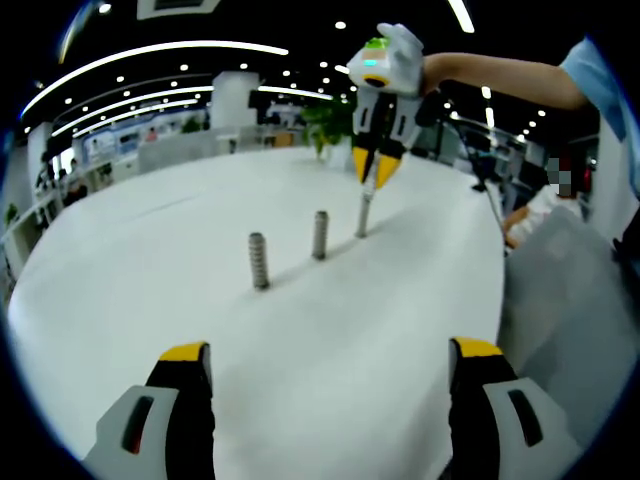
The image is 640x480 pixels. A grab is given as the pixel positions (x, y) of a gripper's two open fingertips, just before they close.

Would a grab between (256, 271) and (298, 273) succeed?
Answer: No

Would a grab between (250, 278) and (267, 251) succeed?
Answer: Yes

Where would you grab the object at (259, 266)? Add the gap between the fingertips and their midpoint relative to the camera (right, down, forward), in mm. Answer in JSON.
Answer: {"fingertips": [[236, 261], [284, 267]], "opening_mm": 46, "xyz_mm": [-61, 18, 187]}

